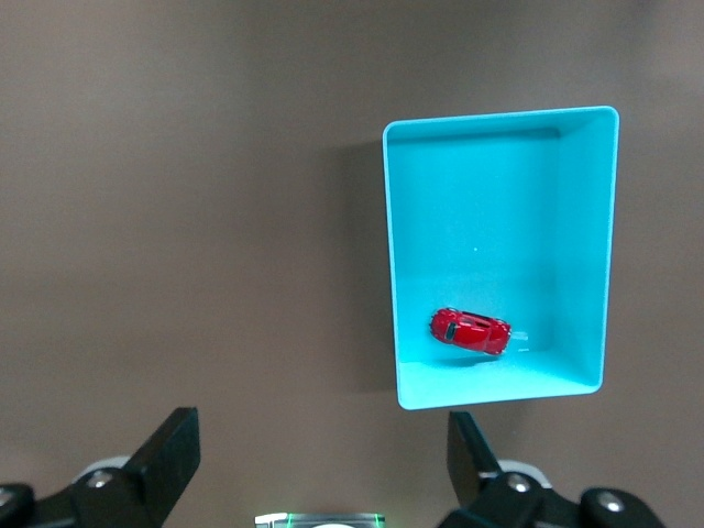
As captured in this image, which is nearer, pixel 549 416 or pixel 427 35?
pixel 427 35

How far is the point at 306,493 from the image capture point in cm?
58.8

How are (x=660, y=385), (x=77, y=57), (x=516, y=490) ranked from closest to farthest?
(x=516, y=490) < (x=77, y=57) < (x=660, y=385)

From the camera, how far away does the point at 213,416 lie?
559 mm

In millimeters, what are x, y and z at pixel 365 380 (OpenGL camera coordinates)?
(14, -149, -554)

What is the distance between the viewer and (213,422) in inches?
22.10

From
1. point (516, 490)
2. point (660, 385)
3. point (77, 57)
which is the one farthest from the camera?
point (660, 385)

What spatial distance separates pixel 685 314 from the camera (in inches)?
21.35

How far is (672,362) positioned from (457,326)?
306mm

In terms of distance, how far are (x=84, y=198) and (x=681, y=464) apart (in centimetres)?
85.2

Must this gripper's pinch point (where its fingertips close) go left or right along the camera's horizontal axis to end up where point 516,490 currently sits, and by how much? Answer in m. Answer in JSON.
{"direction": "right", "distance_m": 0.049}

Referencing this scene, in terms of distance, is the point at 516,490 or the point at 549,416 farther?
the point at 549,416

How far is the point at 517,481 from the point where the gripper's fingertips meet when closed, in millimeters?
79

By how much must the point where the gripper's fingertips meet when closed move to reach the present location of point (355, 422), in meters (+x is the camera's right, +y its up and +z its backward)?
(0.012, -0.150, -0.402)

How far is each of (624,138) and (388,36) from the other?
0.983ft

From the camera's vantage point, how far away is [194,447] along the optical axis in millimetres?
148

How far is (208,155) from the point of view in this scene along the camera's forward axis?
0.48 m

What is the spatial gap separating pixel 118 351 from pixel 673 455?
2.486ft

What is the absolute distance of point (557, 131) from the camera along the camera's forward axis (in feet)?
1.61

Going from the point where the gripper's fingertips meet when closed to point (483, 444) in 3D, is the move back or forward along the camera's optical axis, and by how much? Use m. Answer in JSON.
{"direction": "back", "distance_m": 0.040}

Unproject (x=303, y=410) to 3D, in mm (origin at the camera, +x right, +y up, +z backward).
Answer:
(-68, -191, -560)

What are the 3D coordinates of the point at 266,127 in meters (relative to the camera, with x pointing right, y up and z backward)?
(-0.099, 0.156, -0.478)

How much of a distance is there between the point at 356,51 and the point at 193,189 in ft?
0.79

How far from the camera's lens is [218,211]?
500 mm

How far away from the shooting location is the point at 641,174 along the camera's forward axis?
50.6 cm

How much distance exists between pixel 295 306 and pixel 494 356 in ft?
0.86

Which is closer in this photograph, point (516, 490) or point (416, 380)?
point (516, 490)
